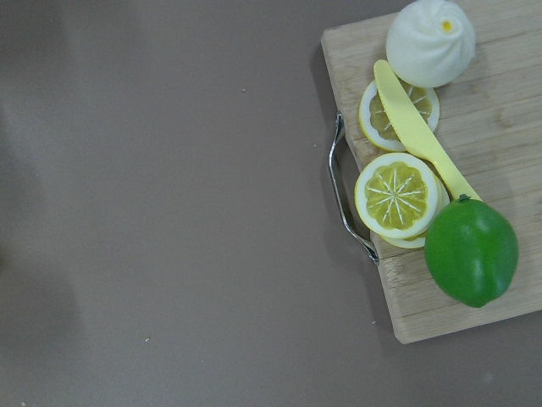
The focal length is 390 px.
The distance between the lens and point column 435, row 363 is 296mm.
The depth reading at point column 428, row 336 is 284mm.
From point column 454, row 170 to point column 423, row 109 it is 48mm.
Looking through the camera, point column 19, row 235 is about 303mm away.
